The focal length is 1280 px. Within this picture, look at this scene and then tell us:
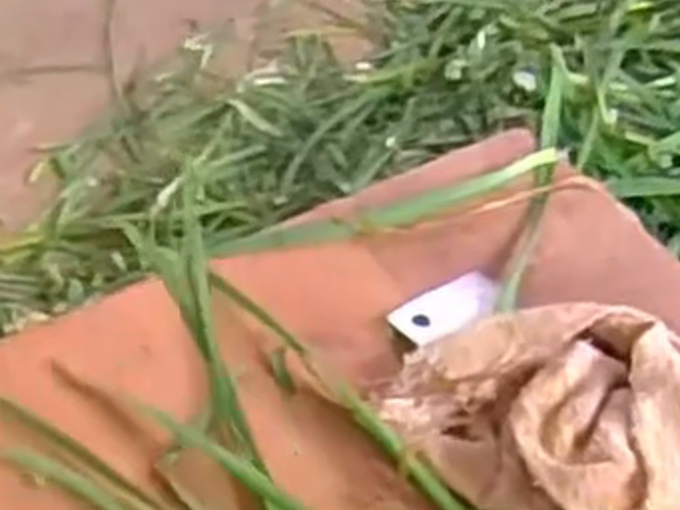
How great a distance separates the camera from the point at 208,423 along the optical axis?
1.957 feet

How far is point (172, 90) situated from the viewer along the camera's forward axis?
1.44m

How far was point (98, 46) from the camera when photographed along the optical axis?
1.51 metres

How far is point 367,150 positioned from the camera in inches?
46.23

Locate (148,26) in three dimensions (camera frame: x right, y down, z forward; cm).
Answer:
(-23.0, -27.4, 153.2)

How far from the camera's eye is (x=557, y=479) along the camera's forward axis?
51.2 centimetres

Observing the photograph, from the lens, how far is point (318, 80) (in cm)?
139.8

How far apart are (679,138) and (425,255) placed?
0.45 meters

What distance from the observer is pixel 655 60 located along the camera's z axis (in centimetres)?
115.0

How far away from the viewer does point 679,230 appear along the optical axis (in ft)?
3.27

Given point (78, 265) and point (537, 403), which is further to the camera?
point (78, 265)

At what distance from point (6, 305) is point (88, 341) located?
58.7cm

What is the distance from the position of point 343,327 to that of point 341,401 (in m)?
0.05

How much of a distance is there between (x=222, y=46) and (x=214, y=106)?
0.410 ft

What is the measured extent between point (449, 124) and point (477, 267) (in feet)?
1.68

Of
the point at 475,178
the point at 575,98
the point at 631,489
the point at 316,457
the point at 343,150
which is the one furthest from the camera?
the point at 343,150

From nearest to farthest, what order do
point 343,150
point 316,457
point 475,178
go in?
point 316,457 < point 475,178 < point 343,150

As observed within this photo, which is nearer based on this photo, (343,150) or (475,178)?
(475,178)

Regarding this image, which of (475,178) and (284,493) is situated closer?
(284,493)

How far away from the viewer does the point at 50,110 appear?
56.12 inches

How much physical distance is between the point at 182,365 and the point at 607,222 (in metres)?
0.24

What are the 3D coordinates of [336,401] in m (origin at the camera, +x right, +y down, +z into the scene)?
(-0.002, 0.069, 0.601)

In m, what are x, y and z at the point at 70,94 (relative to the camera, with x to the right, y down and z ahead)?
(-0.306, -0.182, 1.450)
